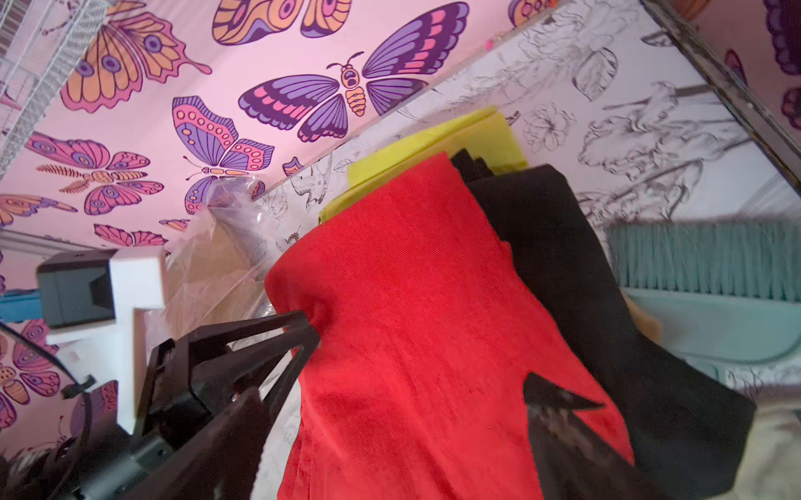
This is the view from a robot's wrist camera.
Give the straight-line distance between the cloth at (435, 328) and the tool tip.
=> Approximately 0.108 m.
